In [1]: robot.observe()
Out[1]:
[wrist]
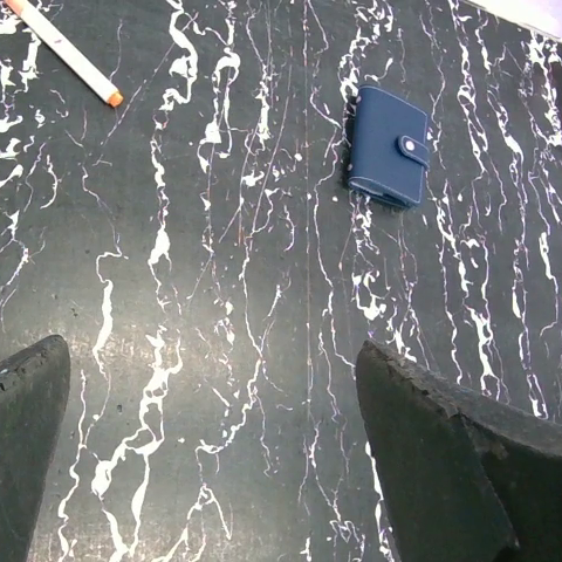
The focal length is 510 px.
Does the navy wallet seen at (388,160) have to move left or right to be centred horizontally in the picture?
Left.
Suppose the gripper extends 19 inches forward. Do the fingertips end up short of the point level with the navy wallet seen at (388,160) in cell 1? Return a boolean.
False
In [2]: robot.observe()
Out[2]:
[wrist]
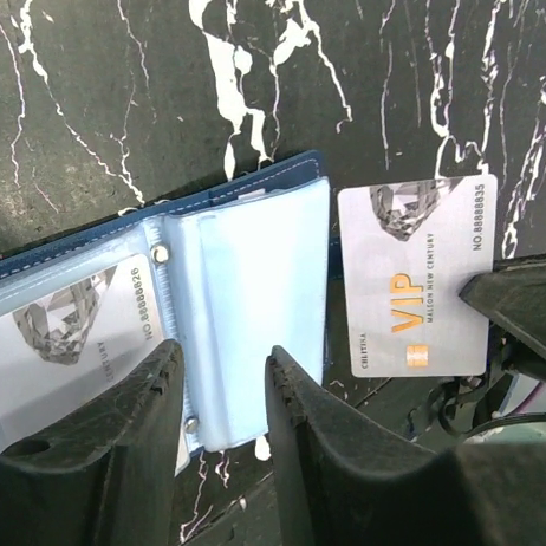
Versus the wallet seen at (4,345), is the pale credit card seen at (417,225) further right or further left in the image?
Right.
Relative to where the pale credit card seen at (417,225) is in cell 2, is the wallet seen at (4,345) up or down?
Down.
